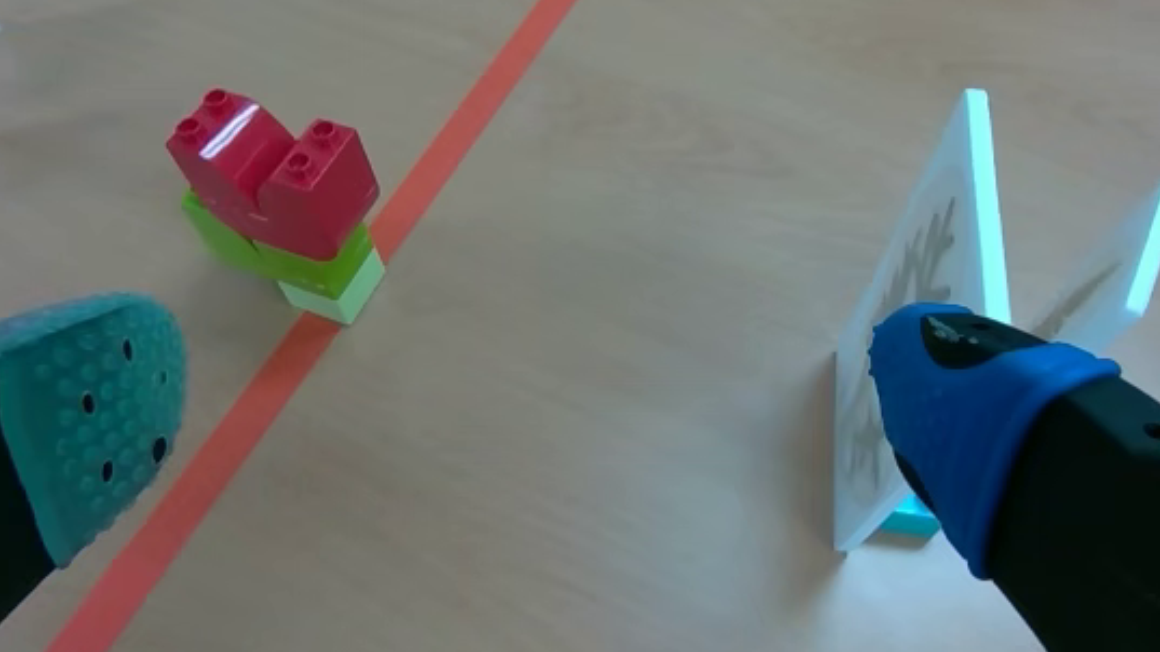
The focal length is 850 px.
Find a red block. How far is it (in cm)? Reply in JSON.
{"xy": [297, 197], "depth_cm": 30.0}
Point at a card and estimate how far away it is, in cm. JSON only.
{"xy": [945, 257], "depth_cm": 23.0}
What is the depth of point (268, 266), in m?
0.359
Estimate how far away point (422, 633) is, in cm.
30.9
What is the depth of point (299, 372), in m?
0.366
